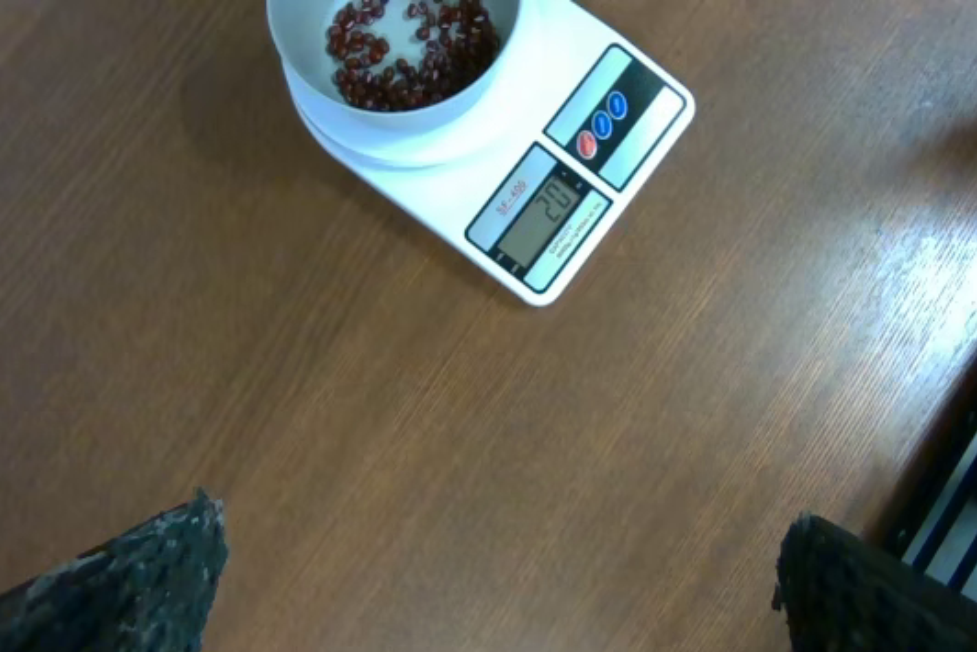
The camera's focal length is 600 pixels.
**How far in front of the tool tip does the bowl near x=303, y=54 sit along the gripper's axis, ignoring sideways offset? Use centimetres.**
25.8 cm.

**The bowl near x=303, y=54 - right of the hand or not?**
No.

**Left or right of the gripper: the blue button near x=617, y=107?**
Right.

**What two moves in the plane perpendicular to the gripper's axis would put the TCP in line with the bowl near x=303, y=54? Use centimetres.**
Left 10.4 cm, up 6.6 cm.

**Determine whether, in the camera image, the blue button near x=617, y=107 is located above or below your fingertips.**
Above.

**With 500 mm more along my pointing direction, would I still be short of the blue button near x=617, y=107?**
No.

